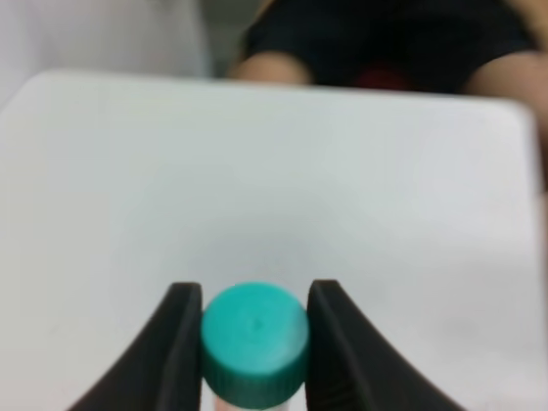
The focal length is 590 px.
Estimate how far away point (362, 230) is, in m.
0.526
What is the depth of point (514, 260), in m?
0.481
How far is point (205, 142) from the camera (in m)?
0.647
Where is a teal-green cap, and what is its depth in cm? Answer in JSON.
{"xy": [255, 323], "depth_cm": 10.8}
